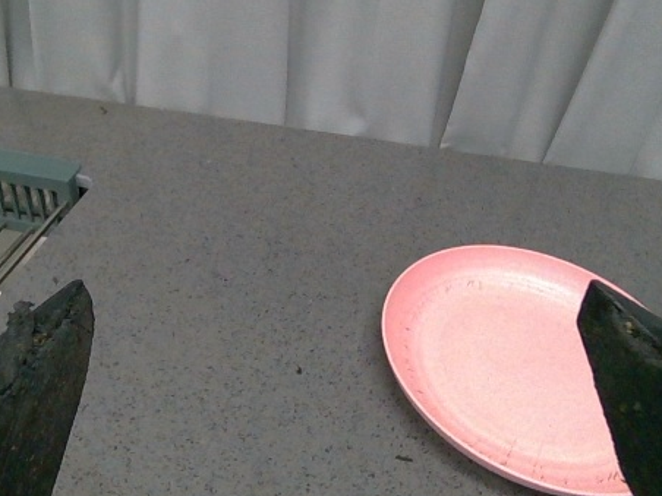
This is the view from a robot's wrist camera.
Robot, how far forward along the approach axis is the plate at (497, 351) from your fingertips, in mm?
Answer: 253 mm more.
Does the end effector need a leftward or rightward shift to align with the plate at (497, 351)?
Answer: Hmm, right.
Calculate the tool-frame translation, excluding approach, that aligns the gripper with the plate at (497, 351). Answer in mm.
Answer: Move the gripper 163 mm to the right and 269 mm down.
